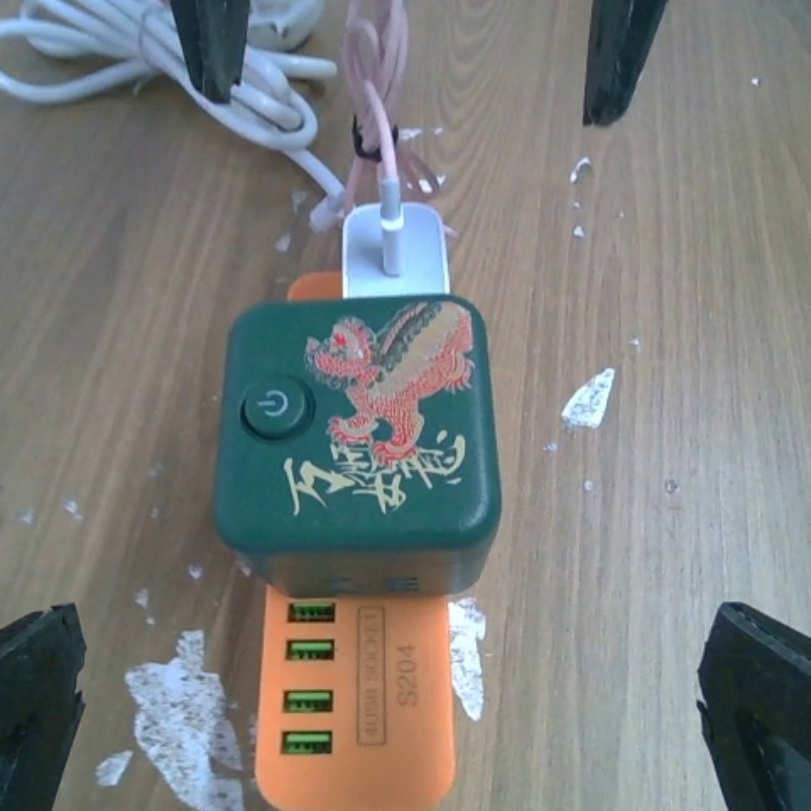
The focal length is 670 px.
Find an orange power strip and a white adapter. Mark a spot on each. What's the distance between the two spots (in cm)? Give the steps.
Orange power strip: pixel (357, 688), depth ≈ 16.6 cm
White adapter: pixel (416, 261), depth ≈ 17.2 cm
Offset in the image plane ≈ 10.9 cm
Depth offset = 17.2 - 16.6 = 0.6 cm
Distance = √(offset in the image plane² + depth offset²) = √(10.9² + 0.6²) = 10.9 cm
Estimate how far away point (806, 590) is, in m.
0.204
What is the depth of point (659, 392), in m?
0.236
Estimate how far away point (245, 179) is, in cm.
28.6
